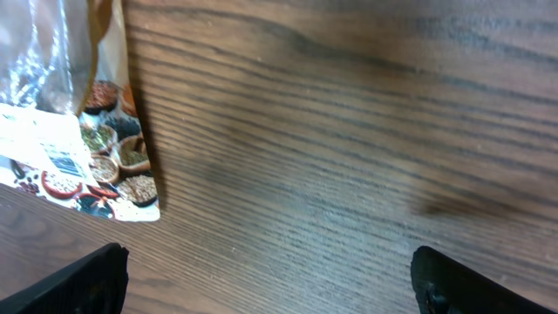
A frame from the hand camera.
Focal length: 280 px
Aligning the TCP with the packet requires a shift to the left.
